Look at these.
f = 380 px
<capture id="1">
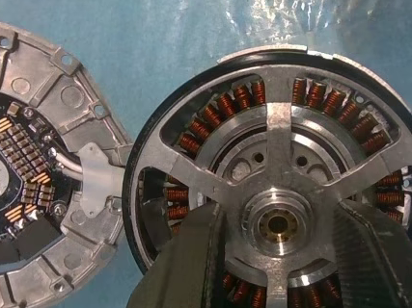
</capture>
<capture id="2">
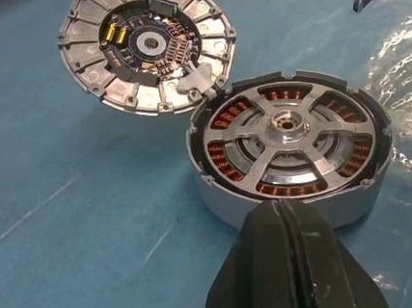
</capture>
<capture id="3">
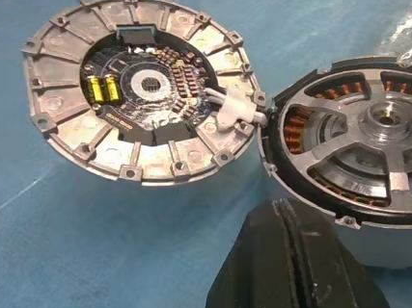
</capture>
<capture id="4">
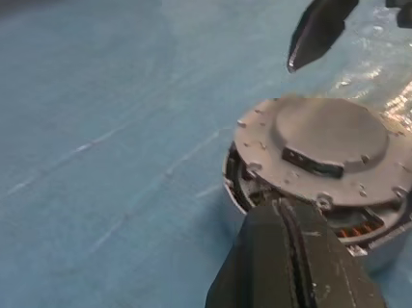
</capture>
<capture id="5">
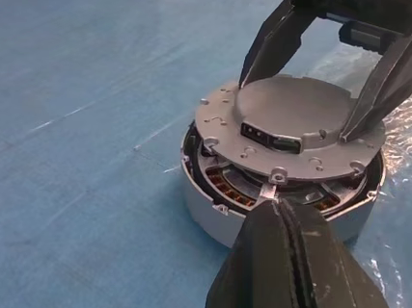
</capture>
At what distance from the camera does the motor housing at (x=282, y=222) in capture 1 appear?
0.098 meters

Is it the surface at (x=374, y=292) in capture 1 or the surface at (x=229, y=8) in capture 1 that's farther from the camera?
The surface at (x=229, y=8) in capture 1

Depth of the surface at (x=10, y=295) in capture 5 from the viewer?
0.160 meters

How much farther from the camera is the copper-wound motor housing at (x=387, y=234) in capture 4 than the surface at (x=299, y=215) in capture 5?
0.069 meters

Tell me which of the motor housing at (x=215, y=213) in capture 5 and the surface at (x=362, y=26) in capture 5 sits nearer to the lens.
The motor housing at (x=215, y=213) in capture 5

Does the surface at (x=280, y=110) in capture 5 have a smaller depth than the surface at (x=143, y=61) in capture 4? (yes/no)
Yes

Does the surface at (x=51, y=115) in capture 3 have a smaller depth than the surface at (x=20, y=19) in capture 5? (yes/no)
Yes

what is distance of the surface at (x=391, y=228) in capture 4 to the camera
0.152 meters

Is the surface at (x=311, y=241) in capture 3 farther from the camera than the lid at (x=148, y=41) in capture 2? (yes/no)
No

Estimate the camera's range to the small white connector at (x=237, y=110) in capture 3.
0.149 meters

